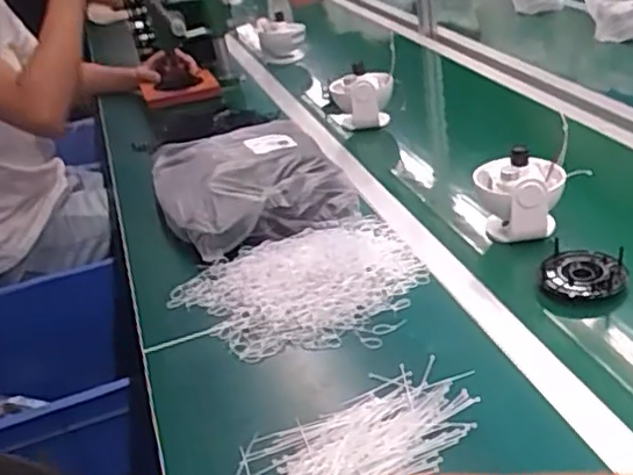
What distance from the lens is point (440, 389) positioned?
0.649 meters

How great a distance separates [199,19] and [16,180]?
1.477 ft

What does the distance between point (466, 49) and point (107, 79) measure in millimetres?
791

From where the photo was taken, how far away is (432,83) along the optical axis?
154.0 centimetres

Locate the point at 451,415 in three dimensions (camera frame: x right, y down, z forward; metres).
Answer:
(0.125, 0.163, 0.614)

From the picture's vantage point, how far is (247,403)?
27.05 inches

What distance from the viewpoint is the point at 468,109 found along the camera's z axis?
1503 millimetres

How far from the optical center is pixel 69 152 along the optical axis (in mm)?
1615

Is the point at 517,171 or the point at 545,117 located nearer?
the point at 517,171

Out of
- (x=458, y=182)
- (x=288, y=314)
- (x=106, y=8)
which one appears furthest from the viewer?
(x=106, y=8)

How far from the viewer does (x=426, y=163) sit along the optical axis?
163.6cm

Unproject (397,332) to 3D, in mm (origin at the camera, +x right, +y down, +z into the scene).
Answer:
(90, 103, 738)

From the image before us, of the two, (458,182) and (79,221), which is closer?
(79,221)

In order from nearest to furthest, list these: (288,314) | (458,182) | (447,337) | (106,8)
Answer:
(447,337) → (288,314) → (458,182) → (106,8)

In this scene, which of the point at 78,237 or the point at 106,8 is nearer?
the point at 78,237

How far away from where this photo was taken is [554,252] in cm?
79.9

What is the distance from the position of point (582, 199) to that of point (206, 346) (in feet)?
1.618

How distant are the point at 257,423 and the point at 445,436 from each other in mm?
181

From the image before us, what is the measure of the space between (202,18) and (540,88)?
0.675 m

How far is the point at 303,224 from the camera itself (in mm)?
960

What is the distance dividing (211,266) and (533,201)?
16.17 inches

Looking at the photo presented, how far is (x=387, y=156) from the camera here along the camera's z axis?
4.159 feet

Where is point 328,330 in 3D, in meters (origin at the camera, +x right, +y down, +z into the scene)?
(0.016, 0.103, 0.766)
